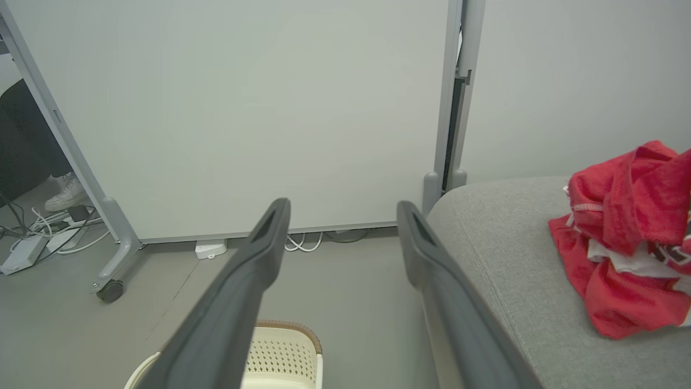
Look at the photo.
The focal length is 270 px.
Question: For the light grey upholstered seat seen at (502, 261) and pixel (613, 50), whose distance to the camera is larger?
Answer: pixel (613, 50)

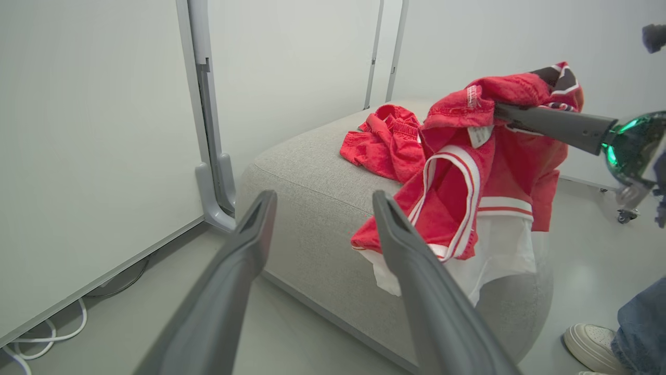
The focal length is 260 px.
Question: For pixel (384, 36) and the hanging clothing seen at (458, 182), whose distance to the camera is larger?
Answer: pixel (384, 36)

